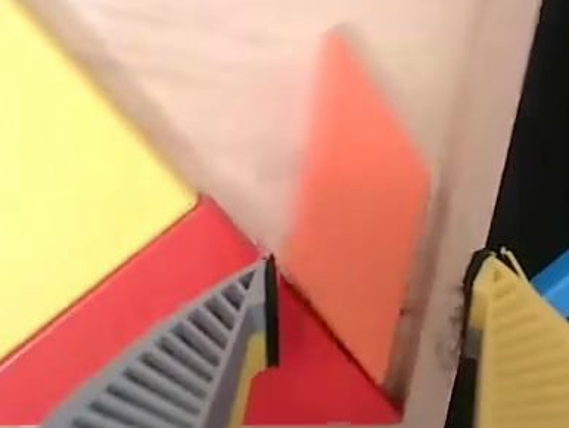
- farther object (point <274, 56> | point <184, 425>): Point <274, 56>
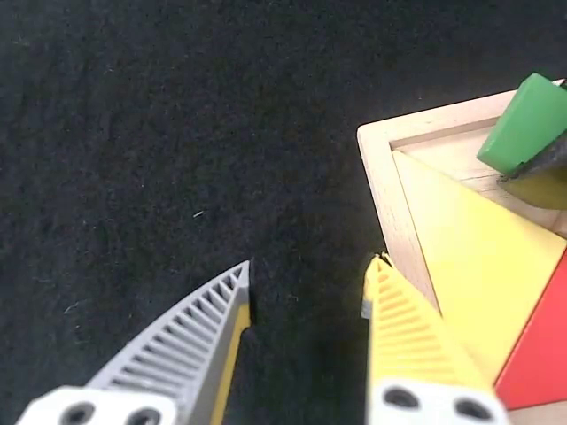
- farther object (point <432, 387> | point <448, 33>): Point <448, 33>
